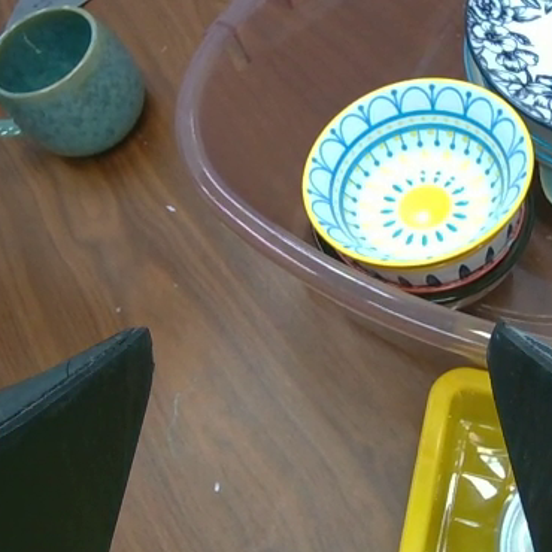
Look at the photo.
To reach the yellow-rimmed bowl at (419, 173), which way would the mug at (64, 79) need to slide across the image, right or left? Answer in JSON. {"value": "right"}
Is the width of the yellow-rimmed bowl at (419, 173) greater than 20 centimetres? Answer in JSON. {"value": false}
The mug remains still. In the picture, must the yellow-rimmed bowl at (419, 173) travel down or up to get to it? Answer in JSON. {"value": "up"}
